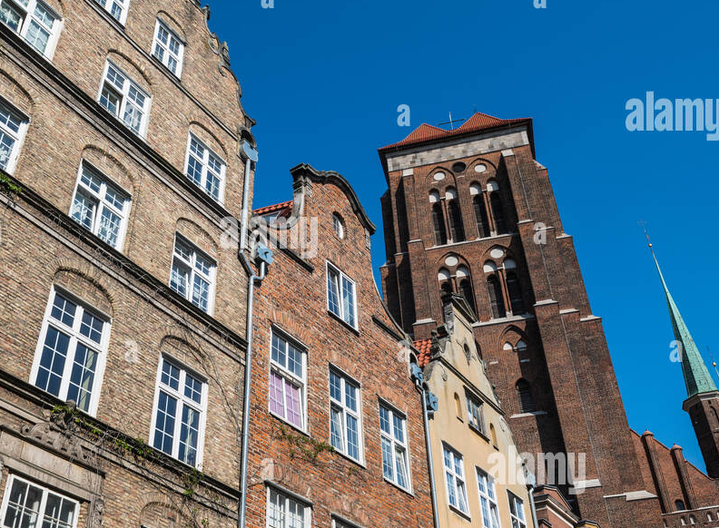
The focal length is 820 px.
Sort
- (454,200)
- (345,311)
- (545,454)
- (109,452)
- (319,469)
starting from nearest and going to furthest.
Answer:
(109,452) < (319,469) < (345,311) < (545,454) < (454,200)

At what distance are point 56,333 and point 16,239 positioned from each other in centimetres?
166

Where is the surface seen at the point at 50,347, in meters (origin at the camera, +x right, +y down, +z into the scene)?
(-4.92, 1.32, 12.57)

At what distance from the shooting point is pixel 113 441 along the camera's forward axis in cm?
1268

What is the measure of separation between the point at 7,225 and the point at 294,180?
1115cm

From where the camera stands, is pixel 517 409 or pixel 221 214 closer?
pixel 221 214

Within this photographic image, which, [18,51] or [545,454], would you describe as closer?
[18,51]

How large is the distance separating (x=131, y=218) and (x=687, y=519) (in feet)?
141

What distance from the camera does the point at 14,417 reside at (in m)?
11.3

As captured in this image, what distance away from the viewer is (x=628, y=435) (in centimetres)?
4805

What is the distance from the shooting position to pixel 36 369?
12.0 metres

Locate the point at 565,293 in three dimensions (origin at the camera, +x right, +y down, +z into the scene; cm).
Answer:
(1335, 195, 5540)

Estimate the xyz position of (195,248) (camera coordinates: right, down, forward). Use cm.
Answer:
(-356, -35, 1750)

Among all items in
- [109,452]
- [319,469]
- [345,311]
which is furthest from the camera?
[345,311]

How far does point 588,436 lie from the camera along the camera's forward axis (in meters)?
48.6

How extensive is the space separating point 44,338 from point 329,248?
36.5ft

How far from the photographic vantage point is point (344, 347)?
20836 millimetres

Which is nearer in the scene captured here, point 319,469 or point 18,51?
point 18,51

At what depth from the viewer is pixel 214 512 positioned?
1433 centimetres

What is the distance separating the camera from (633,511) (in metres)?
45.1

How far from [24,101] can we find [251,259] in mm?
6424

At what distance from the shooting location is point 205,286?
17.4 metres

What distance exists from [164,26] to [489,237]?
42.7 meters
